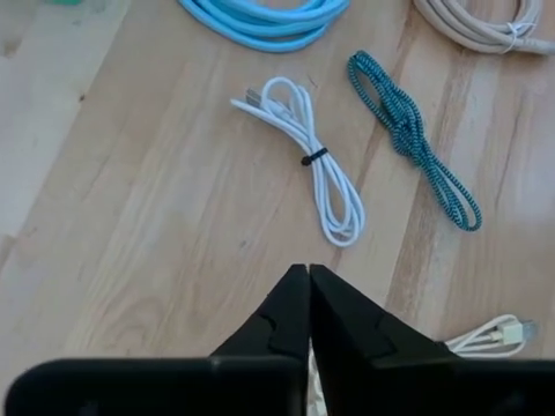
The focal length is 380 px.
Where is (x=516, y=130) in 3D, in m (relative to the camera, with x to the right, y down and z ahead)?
(0.200, -0.065, 0.315)

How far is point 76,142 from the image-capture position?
227 mm

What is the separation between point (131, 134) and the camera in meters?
0.24

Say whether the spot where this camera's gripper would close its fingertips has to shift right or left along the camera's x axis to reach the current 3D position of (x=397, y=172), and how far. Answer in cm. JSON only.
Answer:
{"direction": "right", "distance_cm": 8.1}

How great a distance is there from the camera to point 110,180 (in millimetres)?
229

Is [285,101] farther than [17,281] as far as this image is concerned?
Yes

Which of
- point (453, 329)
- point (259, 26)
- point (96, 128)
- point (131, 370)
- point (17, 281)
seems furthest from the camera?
point (453, 329)

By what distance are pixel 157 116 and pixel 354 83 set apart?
0.14 meters

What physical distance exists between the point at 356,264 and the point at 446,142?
0.12 metres

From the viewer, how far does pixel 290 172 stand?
259 millimetres

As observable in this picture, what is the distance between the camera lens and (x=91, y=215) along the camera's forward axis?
0.22 metres

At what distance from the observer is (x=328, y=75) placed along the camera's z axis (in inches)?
10.91

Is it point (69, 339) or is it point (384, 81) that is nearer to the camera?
point (69, 339)

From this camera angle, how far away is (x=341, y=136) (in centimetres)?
27.3

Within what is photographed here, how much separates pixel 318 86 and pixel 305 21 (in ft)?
0.14

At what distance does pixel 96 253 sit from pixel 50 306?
0.04 m

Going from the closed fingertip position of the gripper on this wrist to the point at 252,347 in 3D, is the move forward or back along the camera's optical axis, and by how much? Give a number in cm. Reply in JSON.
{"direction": "back", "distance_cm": 4.9}

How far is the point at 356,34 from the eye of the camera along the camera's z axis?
0.29 meters

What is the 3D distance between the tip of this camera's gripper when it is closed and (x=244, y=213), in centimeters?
14.2

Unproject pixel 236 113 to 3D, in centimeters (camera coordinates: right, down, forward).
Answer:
(-2.8, -6.4, 25.5)

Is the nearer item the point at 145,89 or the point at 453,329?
the point at 145,89

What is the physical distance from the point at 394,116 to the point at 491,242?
127mm

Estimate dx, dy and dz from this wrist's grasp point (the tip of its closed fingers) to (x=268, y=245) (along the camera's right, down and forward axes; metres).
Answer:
(-0.014, 0.005, 0.139)

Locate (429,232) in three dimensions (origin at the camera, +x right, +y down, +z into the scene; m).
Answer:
(0.114, 0.019, 0.281)

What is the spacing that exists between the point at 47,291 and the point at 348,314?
20.4cm

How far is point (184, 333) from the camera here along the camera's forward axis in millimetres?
228

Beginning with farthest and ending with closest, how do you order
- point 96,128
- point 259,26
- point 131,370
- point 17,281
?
point 259,26, point 96,128, point 17,281, point 131,370
